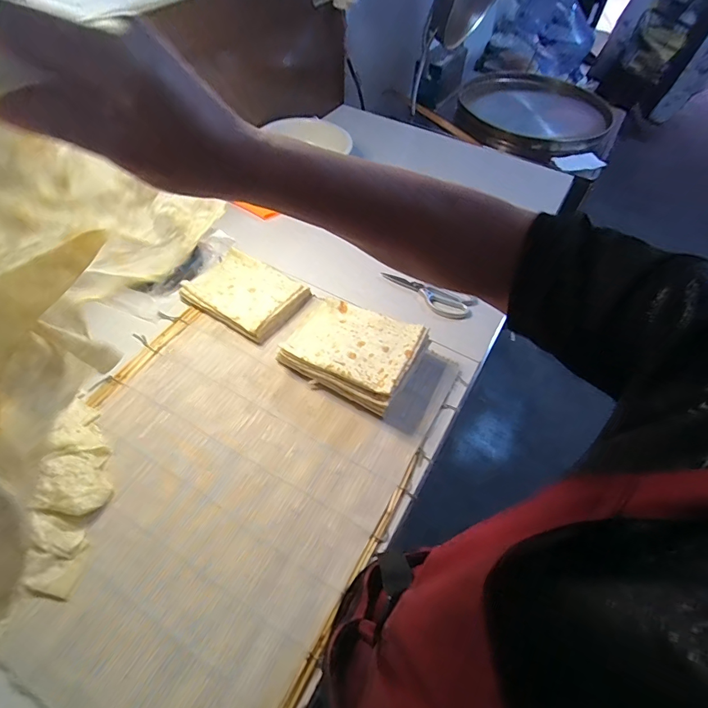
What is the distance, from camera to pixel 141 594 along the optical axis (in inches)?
21.44

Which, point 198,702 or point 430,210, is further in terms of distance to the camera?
point 198,702

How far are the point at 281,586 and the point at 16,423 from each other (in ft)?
1.283

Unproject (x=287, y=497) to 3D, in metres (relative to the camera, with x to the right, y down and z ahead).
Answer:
(-0.100, 0.216, 0.623)

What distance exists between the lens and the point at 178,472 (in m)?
0.636

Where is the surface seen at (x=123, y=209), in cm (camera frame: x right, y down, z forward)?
(-14.9, -9.3, 26.6)

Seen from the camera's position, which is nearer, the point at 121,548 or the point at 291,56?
the point at 121,548

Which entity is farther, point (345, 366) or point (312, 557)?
point (345, 366)

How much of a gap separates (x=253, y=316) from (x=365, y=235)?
1.751 feet

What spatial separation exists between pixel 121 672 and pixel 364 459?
0.404 m

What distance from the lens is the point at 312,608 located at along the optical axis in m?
0.539

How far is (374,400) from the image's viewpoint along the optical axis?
685mm

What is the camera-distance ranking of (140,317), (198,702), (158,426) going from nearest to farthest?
1. (198,702)
2. (158,426)
3. (140,317)

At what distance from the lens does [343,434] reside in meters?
0.694

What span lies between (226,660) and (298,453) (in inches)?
10.96

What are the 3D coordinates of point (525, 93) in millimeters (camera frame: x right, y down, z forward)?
(755, -1145, 1812)

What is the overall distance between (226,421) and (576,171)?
152.6cm

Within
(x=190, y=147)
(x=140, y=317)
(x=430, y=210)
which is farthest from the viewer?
(x=140, y=317)

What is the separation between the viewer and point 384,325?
0.767 m

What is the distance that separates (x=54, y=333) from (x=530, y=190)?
158.7 centimetres

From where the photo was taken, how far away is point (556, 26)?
2.037 m

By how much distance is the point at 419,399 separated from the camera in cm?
75.7

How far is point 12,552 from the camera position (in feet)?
0.886
